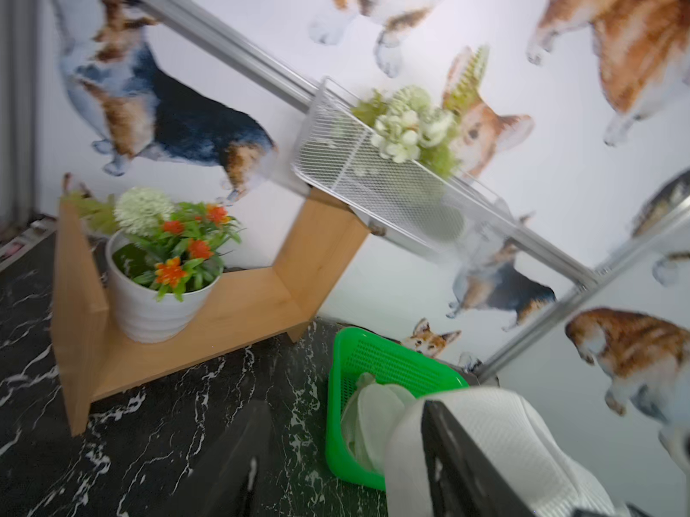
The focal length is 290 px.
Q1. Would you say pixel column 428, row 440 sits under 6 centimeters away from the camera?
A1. no

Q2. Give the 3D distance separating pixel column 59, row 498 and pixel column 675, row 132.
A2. roughly 110 centimeters

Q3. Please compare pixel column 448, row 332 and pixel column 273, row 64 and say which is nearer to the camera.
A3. pixel column 273, row 64

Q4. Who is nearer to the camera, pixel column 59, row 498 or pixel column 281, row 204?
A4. pixel column 59, row 498

